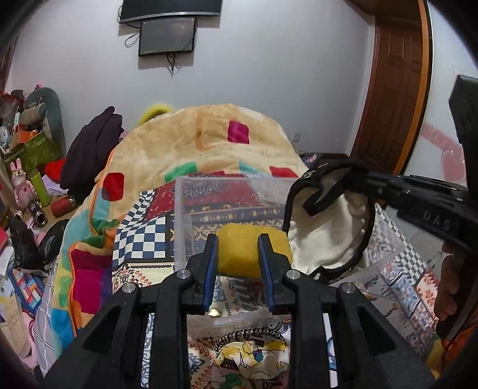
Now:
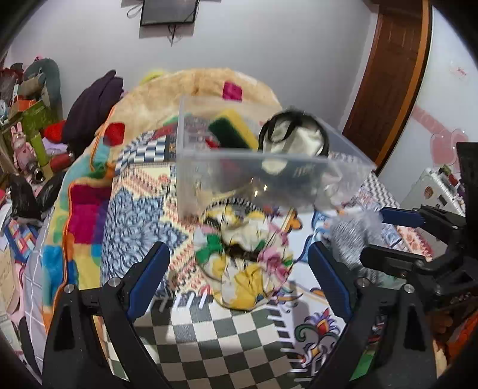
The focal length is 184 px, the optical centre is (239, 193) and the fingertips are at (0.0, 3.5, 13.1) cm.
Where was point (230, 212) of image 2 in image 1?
[248, 352]
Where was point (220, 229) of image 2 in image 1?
[238, 370]
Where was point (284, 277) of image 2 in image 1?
out of view
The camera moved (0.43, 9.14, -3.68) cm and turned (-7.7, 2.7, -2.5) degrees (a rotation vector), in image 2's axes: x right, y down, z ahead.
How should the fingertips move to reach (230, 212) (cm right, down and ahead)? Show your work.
Same point in image 1: (248, 352)
Lens distortion: too large to triangulate
Depth ≈ 15.5 cm
Right of the camera = (x - centre x) · depth / focal length = (230 - 239) · 15.5 / 184 = -0.8 cm
Down from the camera = (y - centre y) · depth / focal length = (212 - 193) · 15.5 / 184 = 1.6 cm
Offset = (right, down, depth) - fingertips = (-0.8, 1.6, 15.5) - (0.0, 3.5, 13.1) = (-0.8, -1.9, 2.4) cm
Is that point where the fingertips would close? no
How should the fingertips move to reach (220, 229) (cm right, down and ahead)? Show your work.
Same point in image 1: (238, 370)
Lens distortion: too large to triangulate
Depth ≈ 14.3 cm
Right of the camera = (x - centre x) · depth / focal length = (220 - 239) · 14.3 / 184 = -1.5 cm
Down from the camera = (y - centre y) · depth / focal length = (229 - 193) · 14.3 / 184 = 2.8 cm
Offset = (right, down, depth) - fingertips = (-1.5, 2.8, 14.3) - (0.0, 3.5, 13.1) = (-1.5, -0.7, 1.2) cm
Is that point where the fingertips would close? maybe
